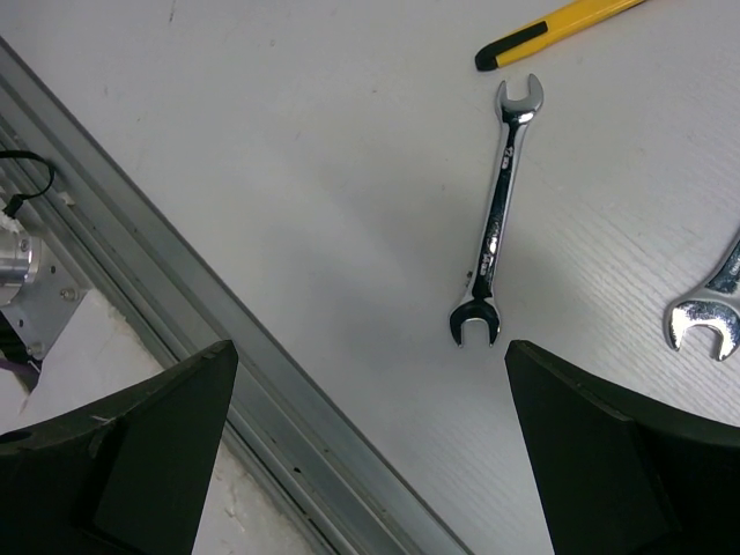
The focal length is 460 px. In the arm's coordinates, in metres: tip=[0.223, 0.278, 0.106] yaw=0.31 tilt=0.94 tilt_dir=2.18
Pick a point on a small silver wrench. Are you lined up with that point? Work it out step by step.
Small silver wrench: at (497, 231)
Where the gripper would land, going straight down: (450, 329)
Offset right in the picture ≈ 0.028 m
Offset up in the picture ≈ 0.054 m
Picture right, in the arm's axes = (cos(yaw), sin(yaw)) = (cos(0.31), sin(0.31)) = (0.952, 0.305)
Picture up, in the arm's axes = (-sin(yaw), cos(yaw)) = (-0.305, 0.952)
Move = offset right · picture right + offset up · picture up = 0.028 · (0.952, 0.305) + 0.054 · (-0.305, 0.952) = (0.010, 0.060) m
New position = tip + move = (0.223, 0.278) + (0.010, 0.060) = (0.233, 0.338) m
Length of the move = √(0.010² + 0.060²) = 0.061 m
Lined up (within 0.02 m)? 0.061 ≥ 0.02, so no
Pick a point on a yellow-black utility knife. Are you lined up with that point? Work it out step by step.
Yellow-black utility knife: at (556, 29)
Where the gripper would land, going straight down: (450, 329)
Offset right in the picture ≈ 0.062 m
Offset up in the picture ≈ 0.157 m
Picture right, in the arm's axes = (cos(yaw), sin(yaw)) = (cos(0.31), sin(0.31)) = (0.952, 0.305)
Picture up, in the arm's axes = (-sin(yaw), cos(yaw)) = (-0.305, 0.952)
Move = offset right · picture right + offset up · picture up = 0.062 · (0.952, 0.305) + 0.157 · (-0.305, 0.952) = (0.011, 0.168) m
New position = tip + move = (0.223, 0.278) + (0.011, 0.168) = (0.234, 0.446) m
Length of the move = √(0.011² + 0.168²) = 0.168 m
Lined up (within 0.02 m)? 0.168 ≥ 0.02, so no
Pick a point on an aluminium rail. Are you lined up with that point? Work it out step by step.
Aluminium rail: at (243, 332)
Where the gripper would land, going straight down: (450, 329)
Offset right in the picture ≈ -0.151 m
Offset up in the picture ≈ -0.005 m
Picture right, in the arm's axes = (cos(yaw), sin(yaw)) = (cos(0.31), sin(0.31)) = (0.952, 0.305)
Picture up, in the arm's axes = (-sin(yaw), cos(yaw)) = (-0.305, 0.952)
Move = offset right · picture right + offset up · picture up = -0.151 · (0.952, 0.305) + (-0.005) · (-0.305, 0.952) = (-0.142, -0.051) m
New position = tip + move = (0.223, 0.278) + (-0.142, -0.051) = (0.081, 0.227) m
Length of the move = √((-0.142)² + (-0.051)²) = 0.151 m
Lined up (within 0.02 m)? 0.151 ≥ 0.02, so no
